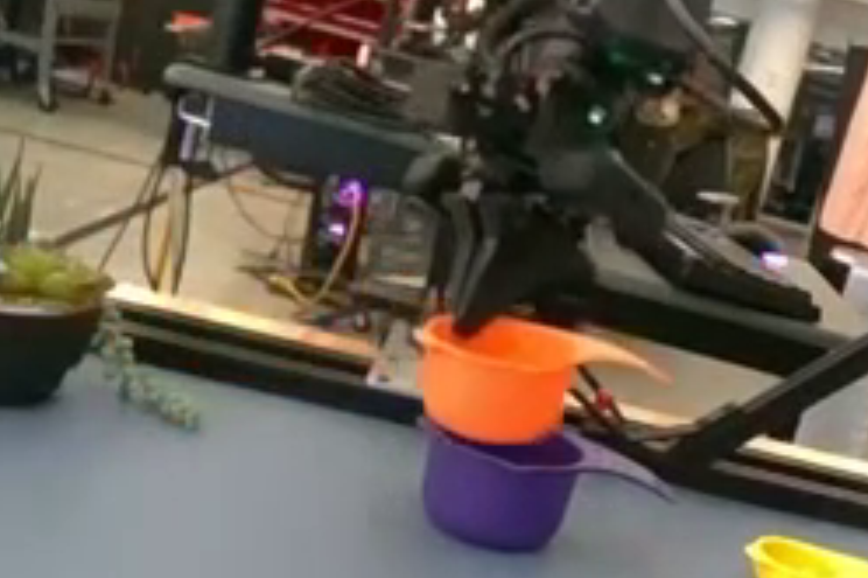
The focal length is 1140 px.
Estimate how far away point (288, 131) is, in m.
1.149
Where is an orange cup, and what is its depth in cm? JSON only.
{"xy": [495, 376], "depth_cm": 57.3}
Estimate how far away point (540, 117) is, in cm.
57.8
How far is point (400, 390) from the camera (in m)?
0.758
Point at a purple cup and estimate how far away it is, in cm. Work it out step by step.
Pixel: (495, 485)
Opposite edges: (543, 546), (548, 438)
Apparent size = sqrt((548 - 543)^2 + (546 - 438)^2) = 108 px
True size: about 5.9 cm
Depth = focal length * true size / apparent size = 1140 * 5.9 / 108 = 62.3 cm
